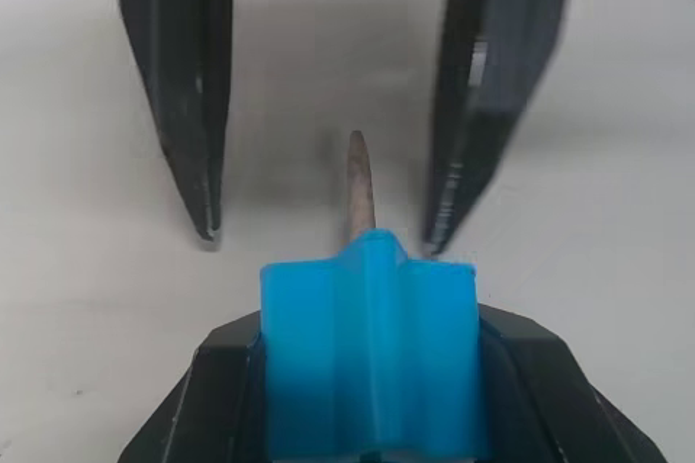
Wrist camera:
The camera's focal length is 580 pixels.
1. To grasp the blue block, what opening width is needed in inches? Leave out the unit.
1.2
